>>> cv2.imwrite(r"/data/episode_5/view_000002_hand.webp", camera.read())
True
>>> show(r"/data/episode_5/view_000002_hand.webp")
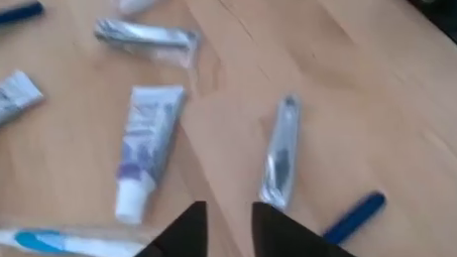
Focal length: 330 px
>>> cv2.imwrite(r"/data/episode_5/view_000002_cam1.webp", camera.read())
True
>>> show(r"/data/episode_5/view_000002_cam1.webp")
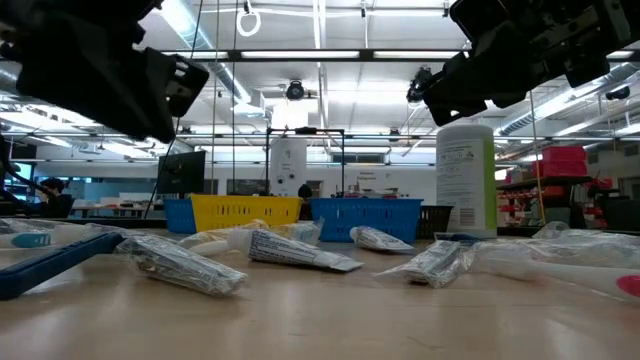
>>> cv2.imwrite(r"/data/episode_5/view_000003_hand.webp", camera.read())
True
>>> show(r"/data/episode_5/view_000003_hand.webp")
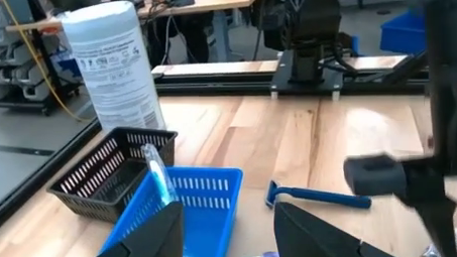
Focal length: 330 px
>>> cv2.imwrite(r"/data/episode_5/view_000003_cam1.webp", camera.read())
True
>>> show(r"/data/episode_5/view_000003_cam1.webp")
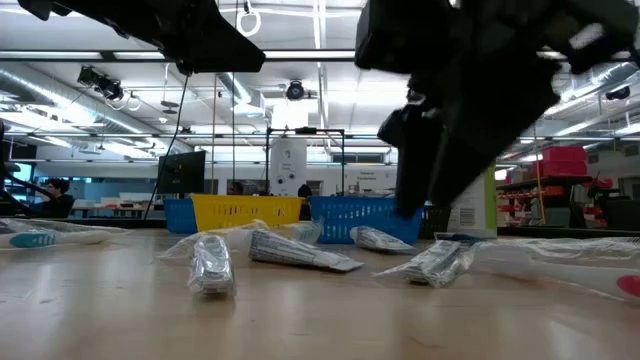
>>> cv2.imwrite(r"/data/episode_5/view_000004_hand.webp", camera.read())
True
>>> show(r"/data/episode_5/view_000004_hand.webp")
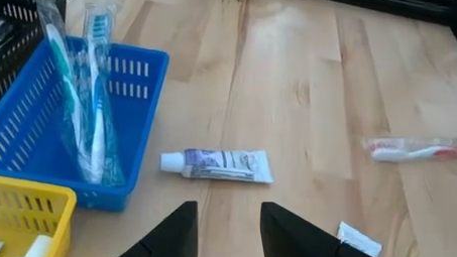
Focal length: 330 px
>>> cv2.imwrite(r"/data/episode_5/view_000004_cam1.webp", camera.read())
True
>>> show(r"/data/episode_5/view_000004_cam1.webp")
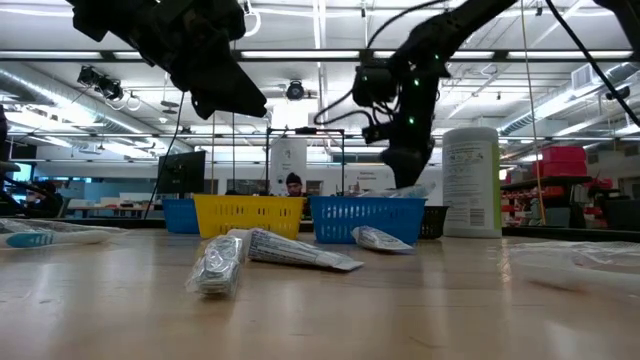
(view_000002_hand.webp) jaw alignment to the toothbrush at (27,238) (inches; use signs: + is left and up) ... [4.4, -2.0]
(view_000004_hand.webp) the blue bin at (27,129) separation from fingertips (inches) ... 8.9
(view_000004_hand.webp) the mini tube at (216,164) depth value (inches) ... 11.0
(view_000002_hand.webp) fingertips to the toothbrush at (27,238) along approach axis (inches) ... 2.6
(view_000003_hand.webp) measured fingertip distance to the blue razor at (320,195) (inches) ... 11.6
